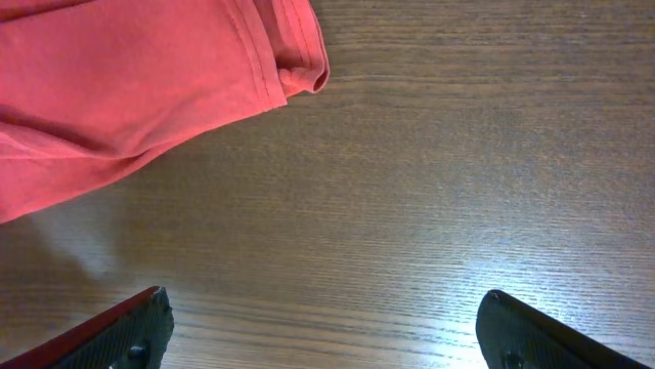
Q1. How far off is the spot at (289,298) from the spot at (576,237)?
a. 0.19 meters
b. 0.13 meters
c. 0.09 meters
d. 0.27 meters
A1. a

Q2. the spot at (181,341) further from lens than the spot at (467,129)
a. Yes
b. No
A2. a

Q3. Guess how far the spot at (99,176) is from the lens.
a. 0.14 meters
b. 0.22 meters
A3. b

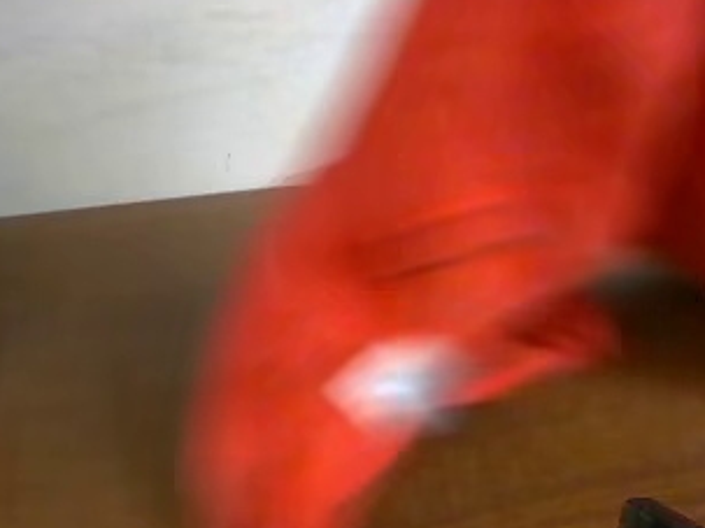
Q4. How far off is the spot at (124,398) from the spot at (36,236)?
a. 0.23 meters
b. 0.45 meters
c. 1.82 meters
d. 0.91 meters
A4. a

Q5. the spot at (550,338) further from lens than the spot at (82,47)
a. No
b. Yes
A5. a

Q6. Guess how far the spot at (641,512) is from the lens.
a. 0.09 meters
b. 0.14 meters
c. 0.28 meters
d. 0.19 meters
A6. a

